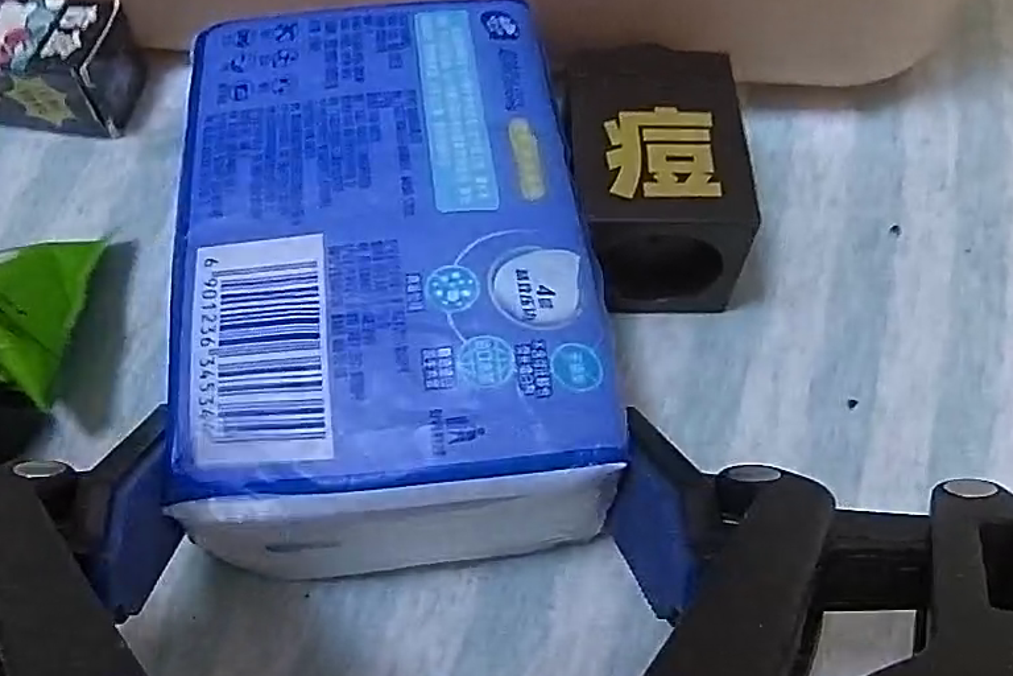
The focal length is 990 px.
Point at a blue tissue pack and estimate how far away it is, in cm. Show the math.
Location: (395, 386)
Edges: (173, 304), (596, 272)
Apparent size = √((596 − 173)² + (304 − 272)²) = 424 px
Physical size ≈ 5.7 cm
Depth = focal length × physical size / apparent size = 990 × 5.7 / 424 = 13.3 cm
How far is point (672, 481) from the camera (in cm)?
10.5
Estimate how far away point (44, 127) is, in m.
0.222
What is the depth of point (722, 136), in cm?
16.8
